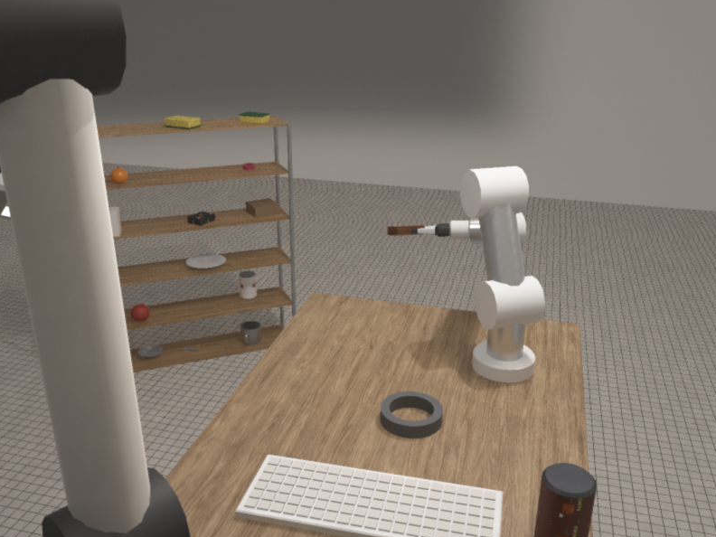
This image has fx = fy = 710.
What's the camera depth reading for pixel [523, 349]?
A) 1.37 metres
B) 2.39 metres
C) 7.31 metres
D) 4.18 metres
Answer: A
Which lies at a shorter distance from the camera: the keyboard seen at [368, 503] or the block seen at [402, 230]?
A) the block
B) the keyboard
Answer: B
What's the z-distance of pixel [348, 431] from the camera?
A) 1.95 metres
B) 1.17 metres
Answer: B
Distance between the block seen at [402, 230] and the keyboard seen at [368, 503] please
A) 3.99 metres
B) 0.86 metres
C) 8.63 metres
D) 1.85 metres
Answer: B
